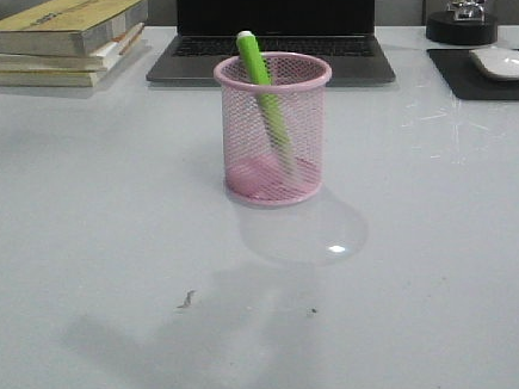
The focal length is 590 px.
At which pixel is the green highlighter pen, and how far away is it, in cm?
(254, 59), 46.8 cm
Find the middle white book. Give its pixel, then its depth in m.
(103, 57), 0.717 m
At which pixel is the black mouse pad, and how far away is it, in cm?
(467, 74), 73.8 cm
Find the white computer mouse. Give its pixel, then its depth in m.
(500, 63), 0.706 m
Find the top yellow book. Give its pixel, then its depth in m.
(54, 30), 0.705 m
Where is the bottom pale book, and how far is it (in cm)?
(7, 76), 71.4 cm
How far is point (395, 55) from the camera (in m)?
0.833
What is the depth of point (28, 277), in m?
0.380
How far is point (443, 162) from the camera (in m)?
0.521
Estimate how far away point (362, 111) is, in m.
0.642
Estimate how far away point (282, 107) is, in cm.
42.1
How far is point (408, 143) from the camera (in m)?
0.563
